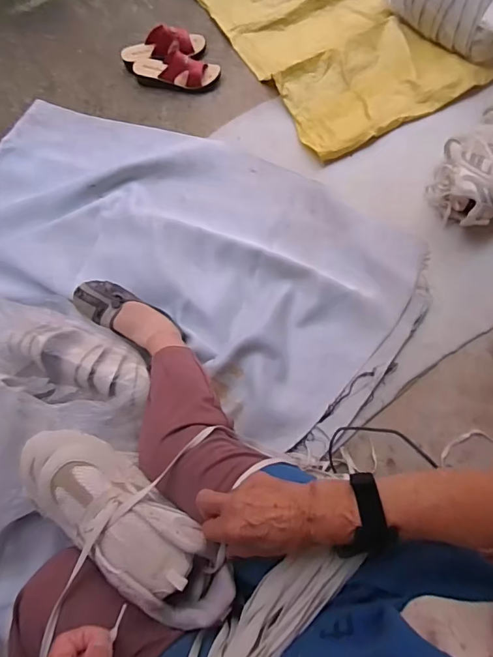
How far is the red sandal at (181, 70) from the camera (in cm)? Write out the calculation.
Opposite edges: (134, 62), (220, 76)
Physical size ≈ 23.0 cm
Apparent size = √((220 − 134)² + (76 − 62)²) = 87 px
Focal length ≈ 450 px
Depth = focal length × physical size / apparent size = 450 × 23.0 / 87 = 119.0 cm
